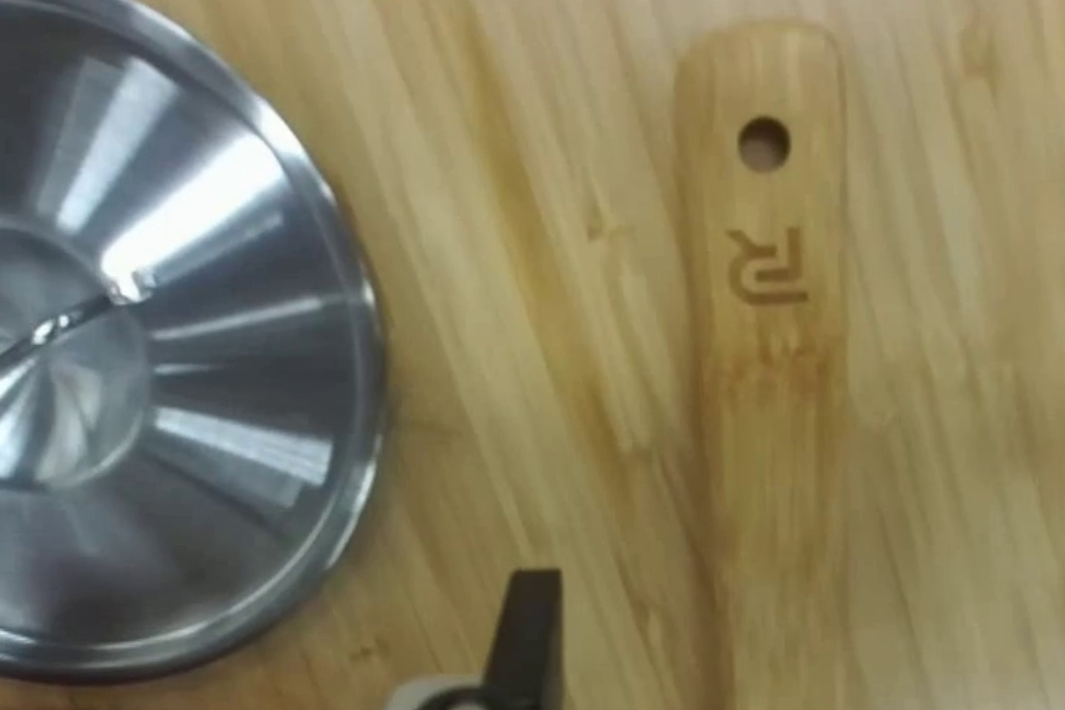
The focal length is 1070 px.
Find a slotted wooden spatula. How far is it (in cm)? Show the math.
Position in the image: (777, 447)
Edges: (694, 432), (850, 429)
Apparent size = √((850 - 694)² + (432 - 429)²) = 156 px
Physical size ≈ 2.5 cm
Distance from the camera = focal length × physical size / apparent size = 1070 × 2.5 / 156 = 17.1 cm
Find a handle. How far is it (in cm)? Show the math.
Position in the image: (779, 563)
Edges: (696, 435), (850, 429)
Apparent size = √((850 - 696)² + (435 - 429)²) = 154 px
Physical size ≈ 2.5 cm
Distance from the camera = focal length × physical size / apparent size = 1070 × 2.5 / 154 = 17.4 cm
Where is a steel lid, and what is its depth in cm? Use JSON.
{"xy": [41, 330], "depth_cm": 17.5}
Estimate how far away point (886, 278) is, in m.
0.176
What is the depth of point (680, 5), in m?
0.165
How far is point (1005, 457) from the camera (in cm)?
18.4
